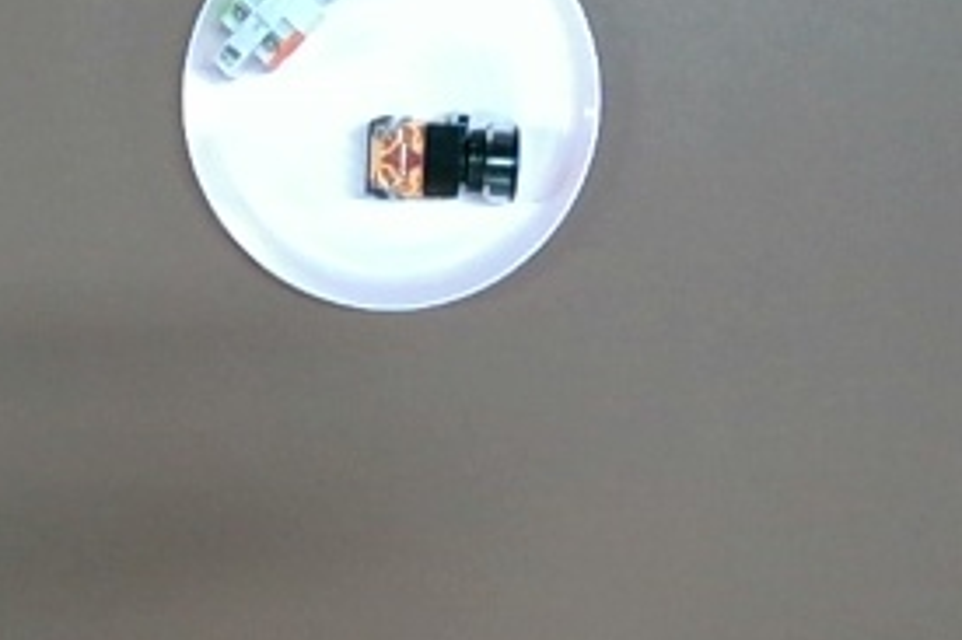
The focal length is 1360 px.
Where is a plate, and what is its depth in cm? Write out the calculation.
Location: (456, 19)
Edge pixels: (183, 97), (599, 97)
Apparent size = 599 − 183 = 416 px
True size ≈ 18.5 cm
Depth = focal length × true size / apparent size = 1360 × 18.5 / 416 = 60.5 cm
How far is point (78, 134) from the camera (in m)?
0.62
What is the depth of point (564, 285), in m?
0.63
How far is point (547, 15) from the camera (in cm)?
59.7
